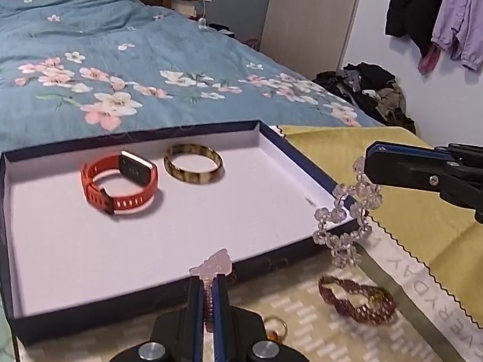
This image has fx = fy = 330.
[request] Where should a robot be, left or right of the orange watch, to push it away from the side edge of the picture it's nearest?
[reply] left
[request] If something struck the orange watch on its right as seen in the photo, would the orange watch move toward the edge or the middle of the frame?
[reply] the edge
